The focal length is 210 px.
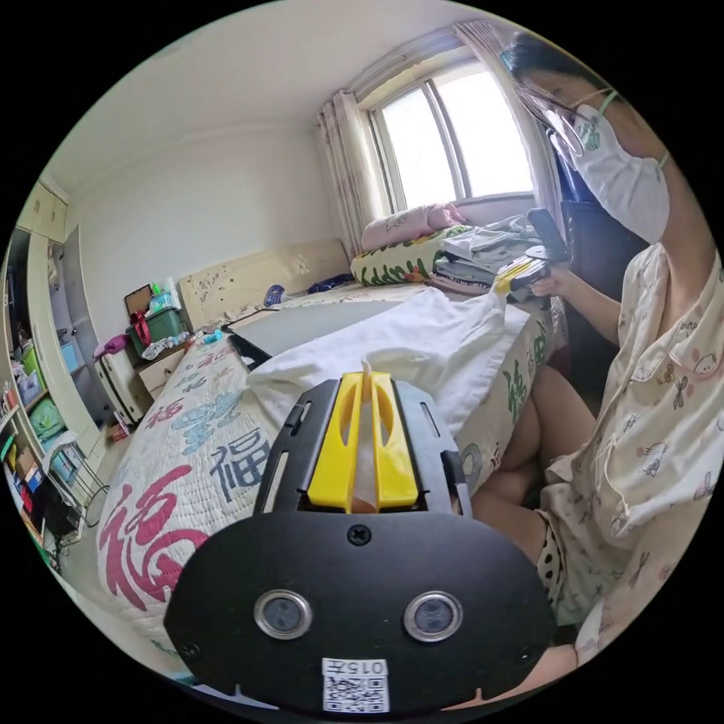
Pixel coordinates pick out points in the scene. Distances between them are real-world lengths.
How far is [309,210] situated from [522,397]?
4.558m

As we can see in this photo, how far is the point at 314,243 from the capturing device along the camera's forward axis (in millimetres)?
3681

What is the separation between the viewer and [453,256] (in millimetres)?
1166

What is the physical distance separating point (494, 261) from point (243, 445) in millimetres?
1274

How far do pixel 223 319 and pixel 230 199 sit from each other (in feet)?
7.317

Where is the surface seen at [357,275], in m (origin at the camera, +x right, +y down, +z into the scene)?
(-0.084, -1.208, 2.579)

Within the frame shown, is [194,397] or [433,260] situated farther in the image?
[433,260]

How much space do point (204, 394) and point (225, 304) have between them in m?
3.004

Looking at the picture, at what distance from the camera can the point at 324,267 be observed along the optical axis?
388.2 centimetres

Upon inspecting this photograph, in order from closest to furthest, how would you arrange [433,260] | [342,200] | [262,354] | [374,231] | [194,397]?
1. [194,397]
2. [262,354]
3. [433,260]
4. [374,231]
5. [342,200]

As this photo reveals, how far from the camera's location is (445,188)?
7.457 feet

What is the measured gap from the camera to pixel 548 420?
2.135 ft

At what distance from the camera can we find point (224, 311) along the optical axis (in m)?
2.903

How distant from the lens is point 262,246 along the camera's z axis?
310.8 centimetres

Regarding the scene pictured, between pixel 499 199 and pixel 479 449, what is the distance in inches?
107.60

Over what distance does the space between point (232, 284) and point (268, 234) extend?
112.6 centimetres

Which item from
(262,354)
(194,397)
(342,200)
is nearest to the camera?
(194,397)

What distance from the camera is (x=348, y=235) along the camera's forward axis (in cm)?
351.8

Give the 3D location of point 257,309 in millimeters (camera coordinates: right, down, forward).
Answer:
(-1590, -888, 2848)

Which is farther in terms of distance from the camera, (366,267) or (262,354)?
(366,267)

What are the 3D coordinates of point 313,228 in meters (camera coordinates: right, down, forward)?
(-1.006, -2.768, 3.575)

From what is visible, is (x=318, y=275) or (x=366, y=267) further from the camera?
(x=318, y=275)

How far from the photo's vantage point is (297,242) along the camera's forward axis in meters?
3.483
